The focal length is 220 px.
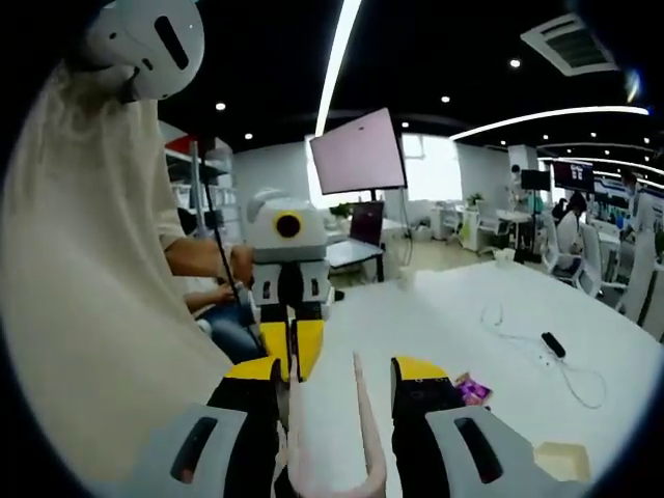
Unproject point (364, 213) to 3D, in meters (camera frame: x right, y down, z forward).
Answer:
(0.156, -0.240, 1.170)

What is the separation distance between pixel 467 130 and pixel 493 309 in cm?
496.2

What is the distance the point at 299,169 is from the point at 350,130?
386.6cm

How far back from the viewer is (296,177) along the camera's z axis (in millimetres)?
4490

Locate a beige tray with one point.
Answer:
(565,459)

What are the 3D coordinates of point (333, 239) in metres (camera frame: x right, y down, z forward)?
(-0.025, -0.197, 2.376)

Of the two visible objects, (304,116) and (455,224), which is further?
(455,224)

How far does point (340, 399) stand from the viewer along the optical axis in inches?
15.37

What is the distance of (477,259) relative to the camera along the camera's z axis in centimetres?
314.1

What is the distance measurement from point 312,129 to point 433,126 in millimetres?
2865

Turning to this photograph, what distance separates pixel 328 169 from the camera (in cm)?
116.0

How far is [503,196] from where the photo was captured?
4692 mm

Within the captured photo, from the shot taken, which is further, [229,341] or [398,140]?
[229,341]

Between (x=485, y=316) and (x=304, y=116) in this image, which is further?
(x=304, y=116)

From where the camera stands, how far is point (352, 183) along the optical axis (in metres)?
1.058

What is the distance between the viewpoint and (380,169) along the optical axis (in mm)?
890

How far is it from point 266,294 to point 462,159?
240.55 inches

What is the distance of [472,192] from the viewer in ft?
15.561
